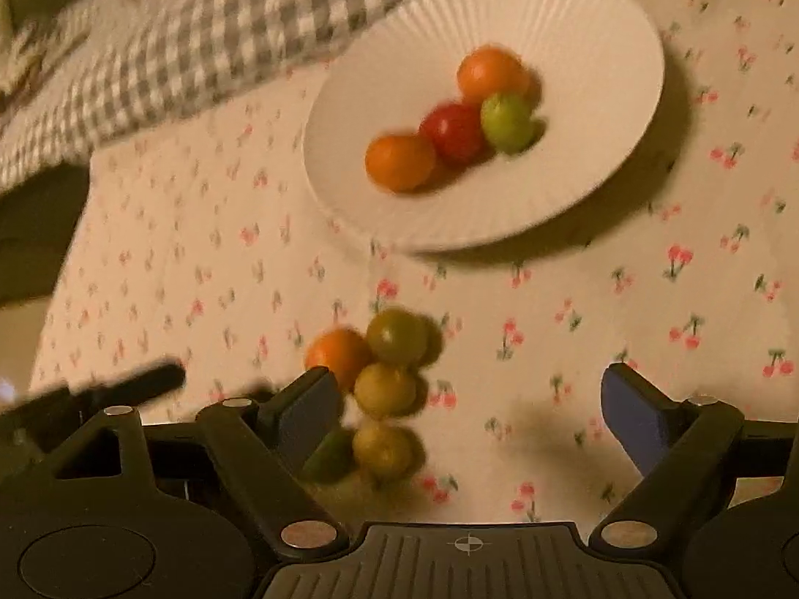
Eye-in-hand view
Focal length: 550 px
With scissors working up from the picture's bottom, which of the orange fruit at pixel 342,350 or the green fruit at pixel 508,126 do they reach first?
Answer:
The orange fruit.
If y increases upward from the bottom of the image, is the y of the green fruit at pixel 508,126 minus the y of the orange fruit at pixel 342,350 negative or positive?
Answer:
Positive.
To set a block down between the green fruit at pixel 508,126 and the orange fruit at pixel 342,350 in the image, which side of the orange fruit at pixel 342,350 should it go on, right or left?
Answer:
Right.
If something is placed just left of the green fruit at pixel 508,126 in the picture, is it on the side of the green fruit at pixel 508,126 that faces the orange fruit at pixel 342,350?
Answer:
Yes.
